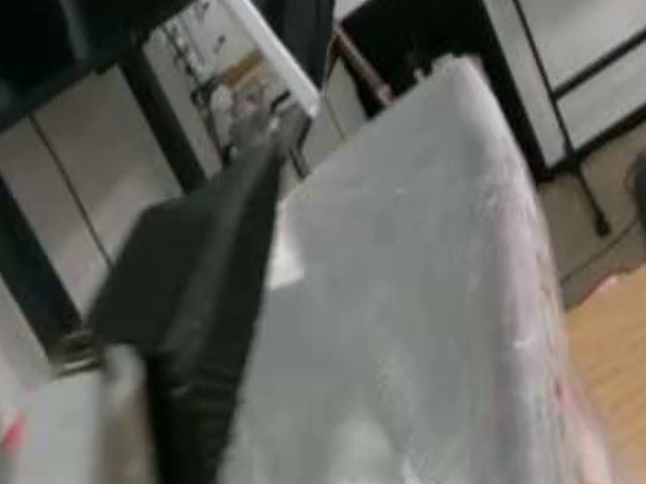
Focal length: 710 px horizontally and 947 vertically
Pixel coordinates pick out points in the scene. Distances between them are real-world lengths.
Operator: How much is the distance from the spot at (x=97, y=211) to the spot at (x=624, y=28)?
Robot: roughly 7.0 feet
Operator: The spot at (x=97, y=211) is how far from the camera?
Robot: roughly 3.7 feet
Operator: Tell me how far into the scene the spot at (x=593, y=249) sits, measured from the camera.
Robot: roughly 7.3 feet
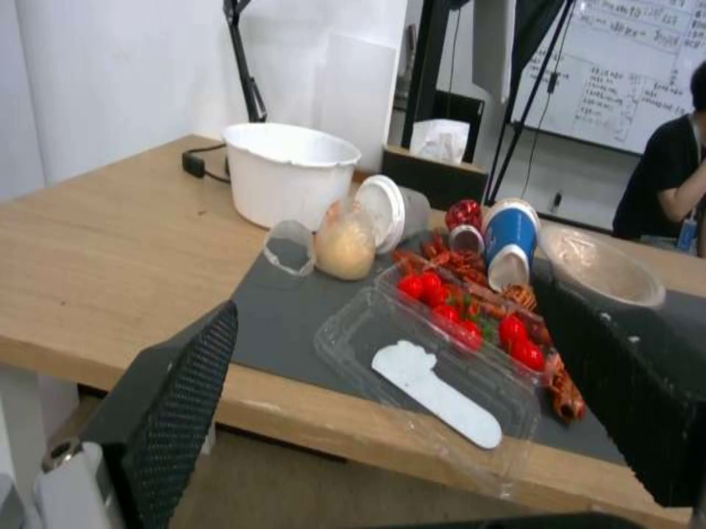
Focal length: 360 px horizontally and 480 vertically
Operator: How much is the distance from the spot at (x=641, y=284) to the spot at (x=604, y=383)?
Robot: roughly 1.6 feet
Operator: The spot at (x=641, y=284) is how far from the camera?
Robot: roughly 1.5 feet
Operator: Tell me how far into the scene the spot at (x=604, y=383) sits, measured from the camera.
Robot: roughly 0.3 feet
